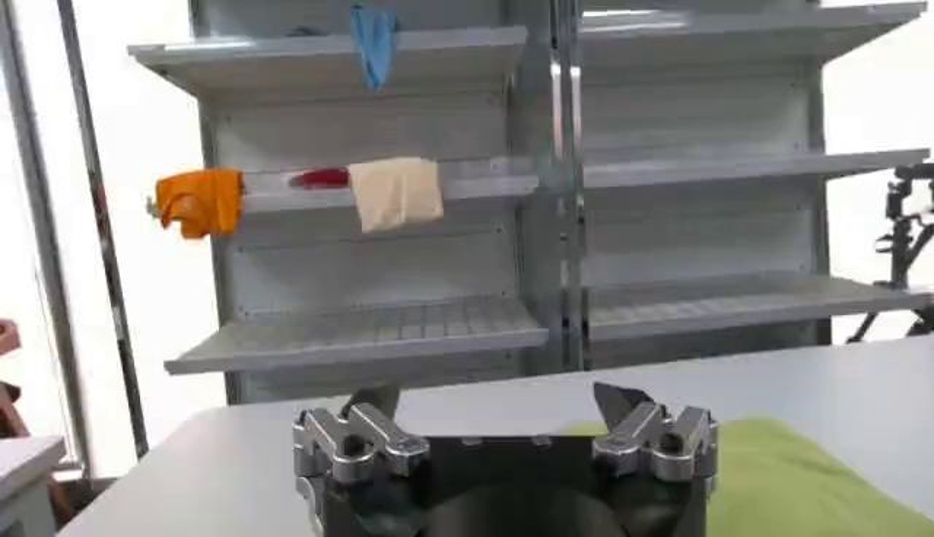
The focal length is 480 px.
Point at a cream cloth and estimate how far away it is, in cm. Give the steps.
Position in the image: (396, 193)
Edge pixels: (356, 199), (441, 186)
Size in pixels = √((441 − 356)² + (199 − 186)²) = 86 px
Real size ≈ 19.4 cm
Depth = focal length × real size / size in pixels = 480 × 19.4 / 86 = 108.3 cm
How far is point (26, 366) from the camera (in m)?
1.71
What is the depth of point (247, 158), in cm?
143.8
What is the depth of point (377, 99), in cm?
144.4
